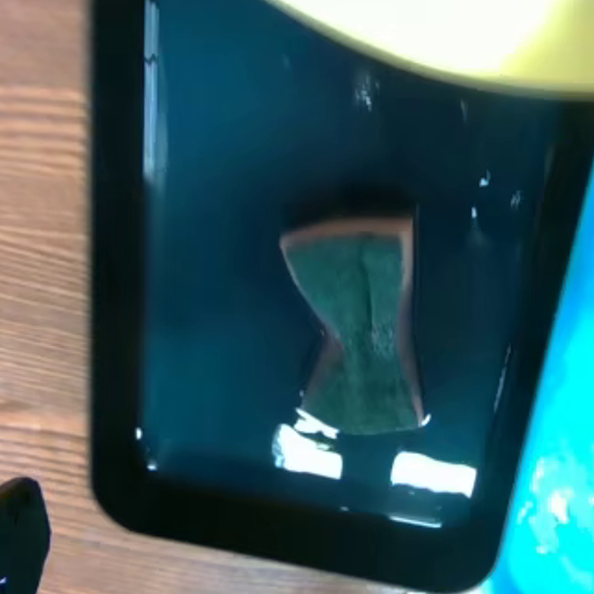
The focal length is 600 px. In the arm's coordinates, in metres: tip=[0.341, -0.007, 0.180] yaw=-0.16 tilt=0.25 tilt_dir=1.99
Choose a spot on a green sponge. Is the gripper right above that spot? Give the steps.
Green sponge: at (358, 326)
Going straight down, the gripper lands at: (389, 290)
Gap right in the picture ≈ -0.013 m
Gap up in the picture ≈ -0.016 m
Picture right, in the arm's axes = (cos(yaw), sin(yaw)) = (cos(-0.16), sin(-0.16)) = (0.987, -0.159)
Picture up, in the arm's axes = (-sin(yaw), cos(yaw)) = (0.159, 0.987)
Move = gap right · picture right + gap up · picture up = -0.013 · (0.987, -0.159) + (-0.016) · (0.159, 0.987) = (-0.015, -0.014) m
New position = tip + move = (0.341, -0.007) + (-0.015, -0.014) = (0.326, -0.021) m
Length of the move = √((-0.015)² + (-0.014)²) = 0.021 m
Lined up (within 0.02 m)? 0.021 ≥ 0.02, so no
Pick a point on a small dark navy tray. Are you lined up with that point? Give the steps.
Small dark navy tray: at (191, 335)
Going straight down, the gripper lands at: (389, 290)
Gap right in the picture ≈ -0.094 m
Gap up in the picture ≈ -0.032 m
Picture right, in the arm's axes = (cos(yaw), sin(yaw)) = (cos(-0.16), sin(-0.16)) = (0.987, -0.159)
Picture up, in the arm's axes = (-sin(yaw), cos(yaw)) = (0.159, 0.987)
Move = gap right · picture right + gap up · picture up = -0.094 · (0.987, -0.159) + (-0.032) · (0.159, 0.987) = (-0.098, -0.017) m
New position = tip + move = (0.341, -0.007) + (-0.098, -0.017) = (0.243, -0.024) m
Length of the move = √((-0.098)² + (-0.017)²) = 0.099 m
Lined up (within 0.02 m)? 0.099 ≥ 0.02, so no
